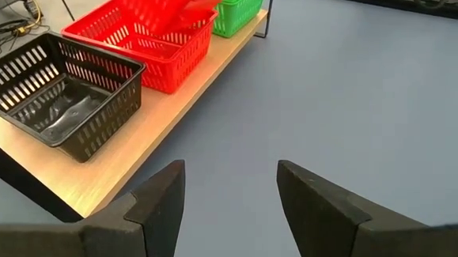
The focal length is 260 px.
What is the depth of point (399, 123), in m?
0.317
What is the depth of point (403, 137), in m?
0.303
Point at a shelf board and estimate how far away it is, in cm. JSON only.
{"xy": [86, 183], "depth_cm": 22.9}
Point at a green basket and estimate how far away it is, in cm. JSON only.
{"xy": [239, 8], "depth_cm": 33.4}
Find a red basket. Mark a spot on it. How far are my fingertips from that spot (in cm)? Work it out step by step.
Where the fingertips would meet: pixel (230, 174), depth ~ 11.0 cm
Red basket: pixel (137, 42), depth ~ 36.3 cm
Forward = object depth - fingertip depth = 36.3 - 11.0 = 25.3 cm
Right of the fingertips ~ -10.9 cm
Down from the fingertips ~ -14.3 cm
Distance = sqrt(forward**2 + right**2 + down**2) = sqrt(25.3**2 + (-10.9)**2 + (-14.3)**2) = 31.0 cm
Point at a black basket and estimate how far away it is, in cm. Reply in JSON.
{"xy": [56, 70], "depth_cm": 31.4}
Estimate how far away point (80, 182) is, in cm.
23.0
